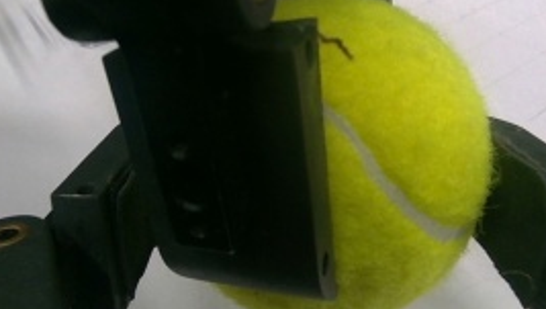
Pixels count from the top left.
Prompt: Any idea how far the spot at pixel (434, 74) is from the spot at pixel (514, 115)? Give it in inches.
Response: 8 inches

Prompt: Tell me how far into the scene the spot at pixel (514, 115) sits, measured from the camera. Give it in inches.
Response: 9 inches

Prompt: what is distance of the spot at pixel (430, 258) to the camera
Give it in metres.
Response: 0.07 metres

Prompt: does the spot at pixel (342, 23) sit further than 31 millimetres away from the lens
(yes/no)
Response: Yes

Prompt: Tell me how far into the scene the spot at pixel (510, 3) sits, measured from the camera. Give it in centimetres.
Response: 33 centimetres

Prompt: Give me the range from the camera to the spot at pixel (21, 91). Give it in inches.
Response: 9 inches

